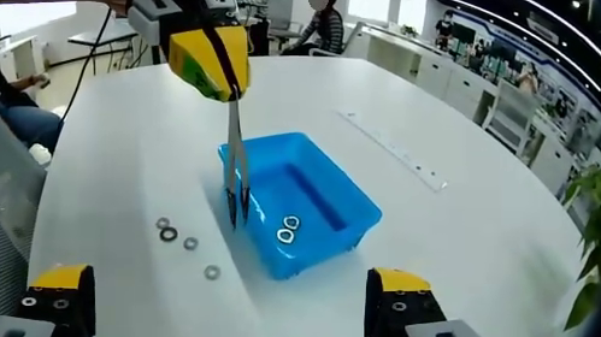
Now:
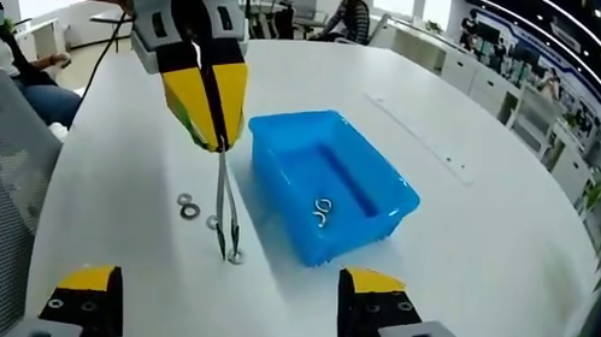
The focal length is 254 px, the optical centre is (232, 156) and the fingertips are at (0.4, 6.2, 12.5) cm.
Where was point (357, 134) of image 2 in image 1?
[321, 153]
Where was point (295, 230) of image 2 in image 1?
[265, 247]
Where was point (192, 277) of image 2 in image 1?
[172, 293]
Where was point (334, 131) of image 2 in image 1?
[301, 152]
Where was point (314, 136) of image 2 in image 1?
[282, 157]
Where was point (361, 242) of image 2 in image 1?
[329, 254]
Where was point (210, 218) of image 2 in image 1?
[187, 240]
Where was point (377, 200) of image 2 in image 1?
[343, 214]
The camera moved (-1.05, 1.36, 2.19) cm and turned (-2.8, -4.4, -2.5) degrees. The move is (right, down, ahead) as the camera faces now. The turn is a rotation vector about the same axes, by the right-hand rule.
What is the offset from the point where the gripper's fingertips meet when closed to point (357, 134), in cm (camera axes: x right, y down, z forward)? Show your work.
Same point in image 1: (321, 153)
Lens distortion: too large to triangulate
Estimated depth ≈ 27.1 cm
Right of the camera ≈ 14.5 cm
Down from the camera ≈ -2.6 cm
Offset = (right, down, depth) - fingertips = (14.5, -2.6, 27.1) - (0.4, 6.2, 12.5) = (14.1, -8.8, 14.6) cm
Between the fingers? no
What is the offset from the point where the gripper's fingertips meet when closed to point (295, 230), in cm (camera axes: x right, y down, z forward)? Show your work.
Same point in image 1: (265, 247)
Lens distortion: too large to triangulate
Estimated depth ≈ 20.8 cm
Right of the camera ≈ 5.4 cm
Down from the camera ≈ 6.4 cm
Offset = (right, down, depth) - fingertips = (5.4, 6.4, 20.8) - (0.4, 6.2, 12.5) = (5.0, 0.2, 8.3) cm
Between the fingers? no
